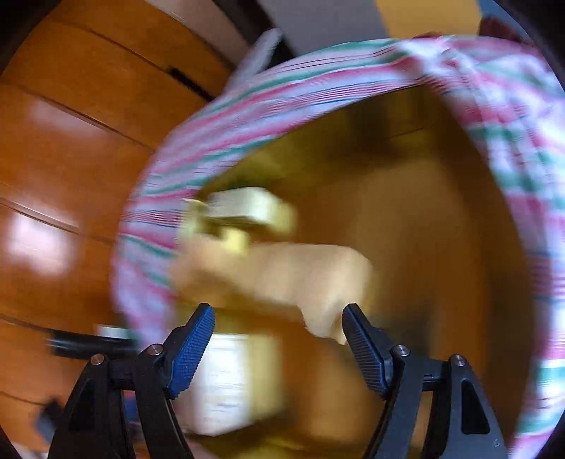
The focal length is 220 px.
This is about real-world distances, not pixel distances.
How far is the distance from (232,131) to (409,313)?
0.357 meters

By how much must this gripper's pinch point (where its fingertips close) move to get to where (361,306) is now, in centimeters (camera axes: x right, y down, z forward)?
(5.9, 0.6, 1.5)

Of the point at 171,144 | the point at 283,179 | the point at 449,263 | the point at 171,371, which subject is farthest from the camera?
the point at 171,144

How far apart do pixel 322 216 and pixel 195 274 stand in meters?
0.120

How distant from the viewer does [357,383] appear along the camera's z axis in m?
0.128

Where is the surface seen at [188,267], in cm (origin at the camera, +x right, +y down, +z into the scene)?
(-7.8, 1.8, 17.9)

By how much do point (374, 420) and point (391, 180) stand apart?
187 mm

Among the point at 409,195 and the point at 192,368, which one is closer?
the point at 192,368

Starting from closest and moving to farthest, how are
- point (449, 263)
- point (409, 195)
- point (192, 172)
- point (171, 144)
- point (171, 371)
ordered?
point (171, 371) < point (449, 263) < point (409, 195) < point (192, 172) < point (171, 144)

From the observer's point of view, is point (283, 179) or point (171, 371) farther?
point (283, 179)

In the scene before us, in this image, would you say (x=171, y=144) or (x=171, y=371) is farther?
(x=171, y=144)

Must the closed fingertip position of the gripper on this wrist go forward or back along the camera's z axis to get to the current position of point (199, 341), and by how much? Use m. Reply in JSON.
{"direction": "back", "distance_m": 0.036}

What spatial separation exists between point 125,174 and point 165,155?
0.831 feet

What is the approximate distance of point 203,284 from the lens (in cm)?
17.9

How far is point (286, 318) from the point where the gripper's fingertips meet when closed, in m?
0.053

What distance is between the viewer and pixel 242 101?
1.089 ft

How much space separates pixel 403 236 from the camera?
138 millimetres

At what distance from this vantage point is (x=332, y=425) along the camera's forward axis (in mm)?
126

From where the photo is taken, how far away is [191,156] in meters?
0.407

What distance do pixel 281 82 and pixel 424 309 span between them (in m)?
0.357

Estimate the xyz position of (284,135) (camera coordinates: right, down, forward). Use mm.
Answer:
(6, -95, 166)

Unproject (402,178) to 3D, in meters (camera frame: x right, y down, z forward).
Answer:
(0.099, -0.055, 0.147)

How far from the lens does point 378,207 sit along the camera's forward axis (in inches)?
6.11

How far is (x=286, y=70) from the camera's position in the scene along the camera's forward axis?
268 mm

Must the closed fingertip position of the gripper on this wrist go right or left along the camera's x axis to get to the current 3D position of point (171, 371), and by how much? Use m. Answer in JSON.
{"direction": "left", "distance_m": 0.041}

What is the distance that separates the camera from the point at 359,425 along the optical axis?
0.114m

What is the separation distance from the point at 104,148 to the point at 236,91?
0.582 metres
